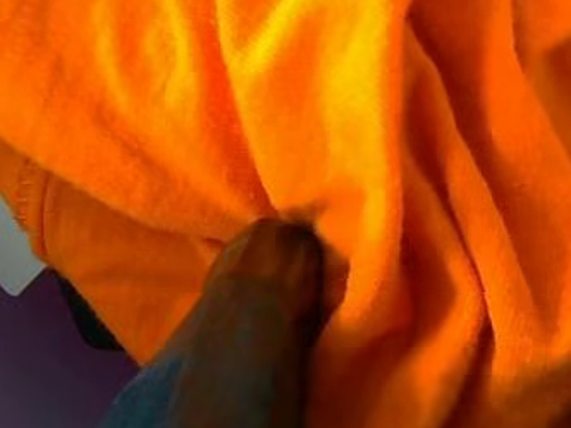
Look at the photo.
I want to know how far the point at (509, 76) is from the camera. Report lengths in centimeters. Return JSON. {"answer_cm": 7.3}
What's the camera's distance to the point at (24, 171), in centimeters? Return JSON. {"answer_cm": 10.7}
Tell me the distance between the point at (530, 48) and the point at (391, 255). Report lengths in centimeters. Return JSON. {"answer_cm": 2.9}
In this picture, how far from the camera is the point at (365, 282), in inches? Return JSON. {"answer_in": 2.9}
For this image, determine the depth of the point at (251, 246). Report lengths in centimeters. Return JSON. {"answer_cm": 8.3}
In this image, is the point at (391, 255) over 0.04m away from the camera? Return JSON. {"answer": true}
